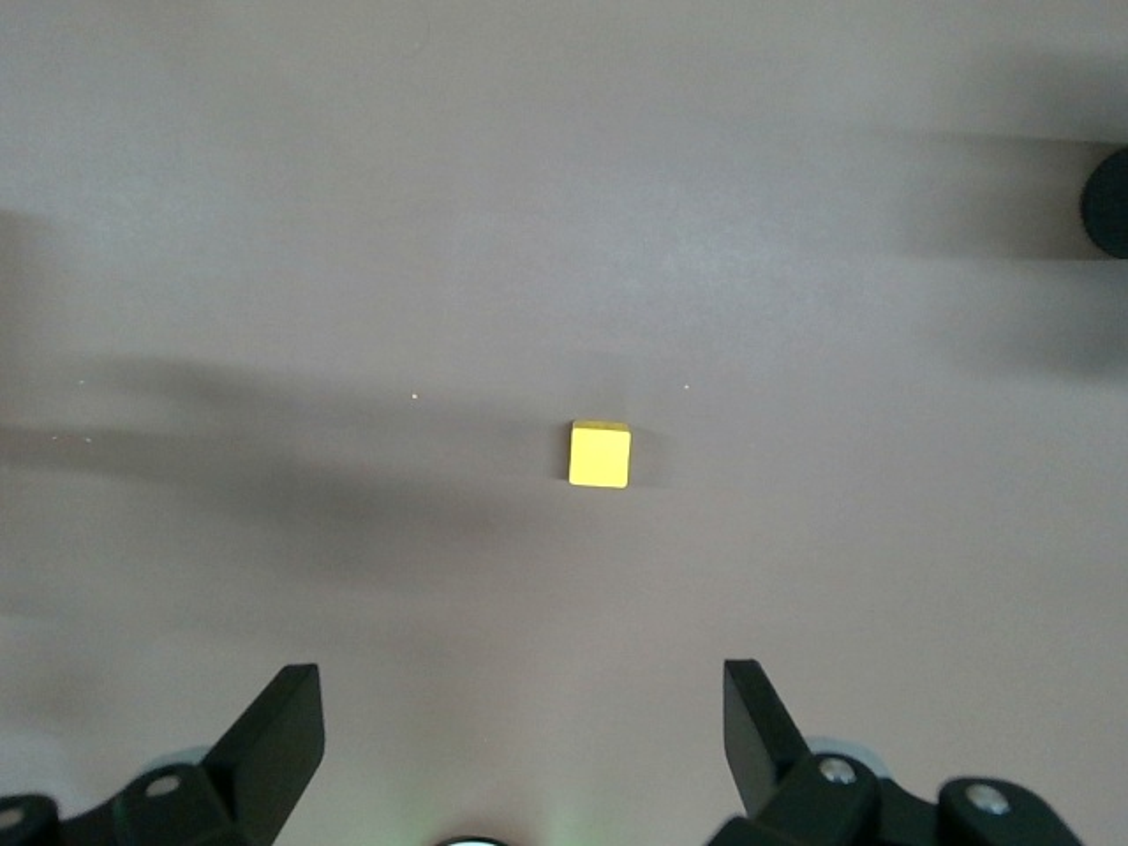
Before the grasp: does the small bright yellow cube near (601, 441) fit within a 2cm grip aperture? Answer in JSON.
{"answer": false}
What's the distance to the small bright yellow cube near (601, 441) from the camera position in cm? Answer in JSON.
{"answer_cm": 57.4}
